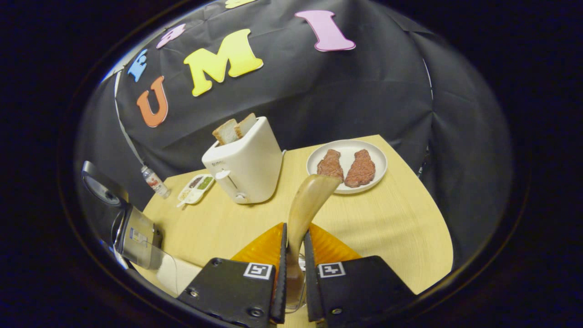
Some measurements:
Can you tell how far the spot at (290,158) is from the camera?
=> roughly 47.8 centimeters
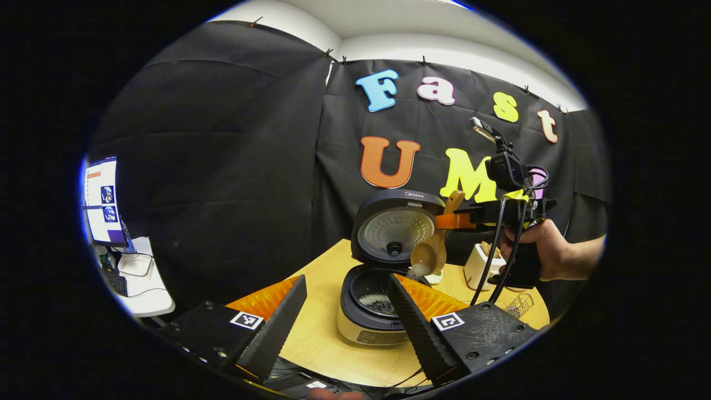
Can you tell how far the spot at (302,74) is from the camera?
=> roughly 70.1 centimeters
